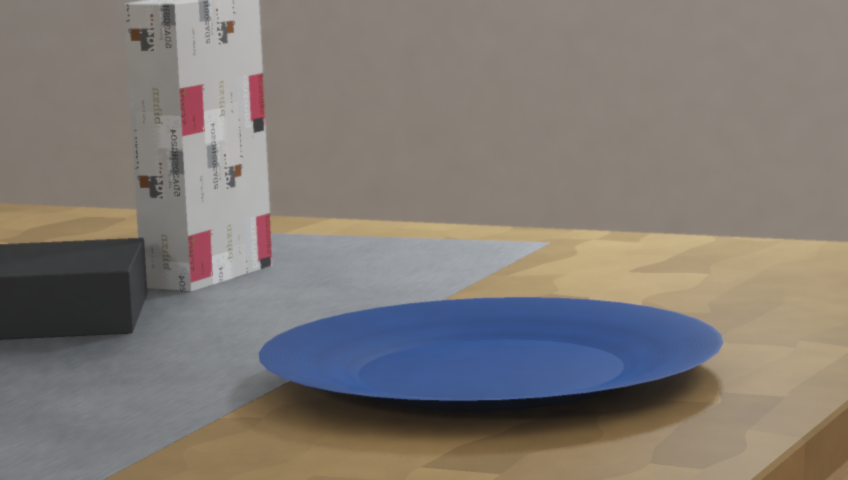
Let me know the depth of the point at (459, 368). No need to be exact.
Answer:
approx. 1.1 m
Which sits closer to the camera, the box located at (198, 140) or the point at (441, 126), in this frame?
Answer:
the box located at (198, 140)
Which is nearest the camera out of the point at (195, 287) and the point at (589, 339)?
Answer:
the point at (589, 339)
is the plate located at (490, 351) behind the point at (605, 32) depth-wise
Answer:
nope
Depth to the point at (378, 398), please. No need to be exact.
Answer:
approx. 1.1 m
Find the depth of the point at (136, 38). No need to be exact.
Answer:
approx. 1.4 m
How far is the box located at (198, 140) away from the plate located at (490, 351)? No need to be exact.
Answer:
approx. 0.3 m
